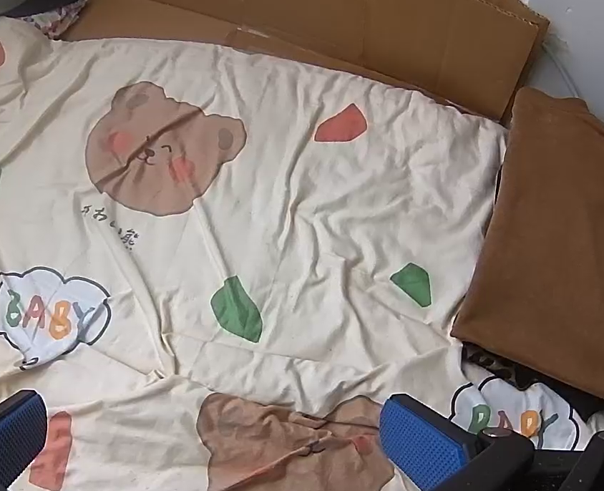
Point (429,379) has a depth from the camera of 0.584 m.
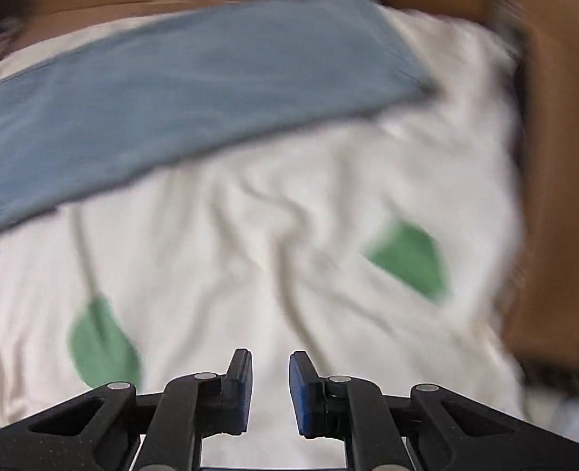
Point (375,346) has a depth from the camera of 0.238 m.
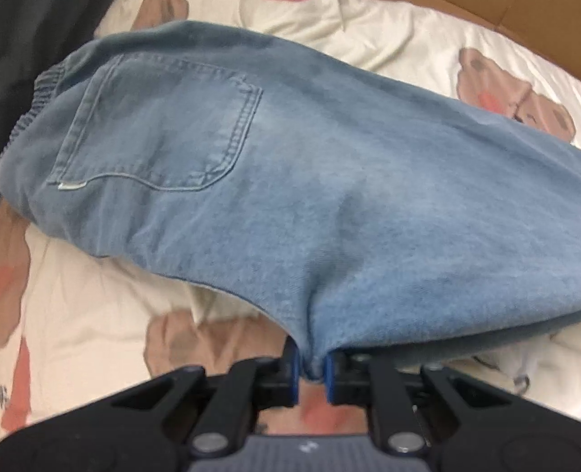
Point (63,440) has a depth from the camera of 0.049 m.
